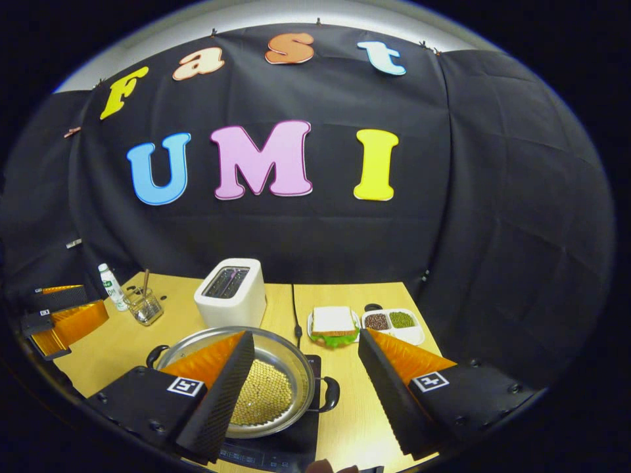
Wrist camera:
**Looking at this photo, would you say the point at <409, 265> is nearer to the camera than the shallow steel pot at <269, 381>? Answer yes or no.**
No.

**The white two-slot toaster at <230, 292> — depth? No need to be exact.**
17 in.

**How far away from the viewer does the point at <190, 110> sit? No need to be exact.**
23 in.

